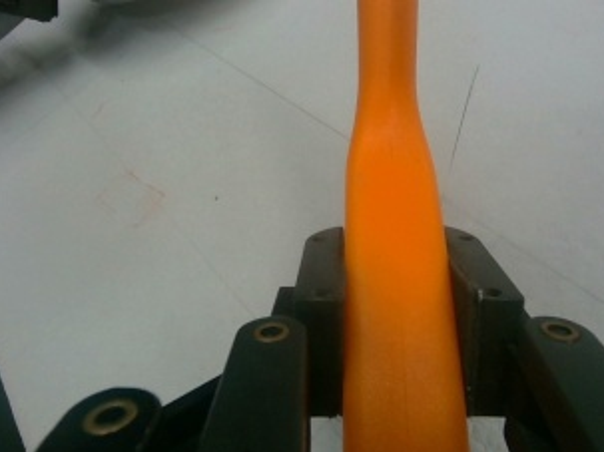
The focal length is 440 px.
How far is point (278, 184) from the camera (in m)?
0.22
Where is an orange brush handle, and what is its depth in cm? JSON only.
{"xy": [401, 405], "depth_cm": 7.4}
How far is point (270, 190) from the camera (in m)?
0.22
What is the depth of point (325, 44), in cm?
26.0
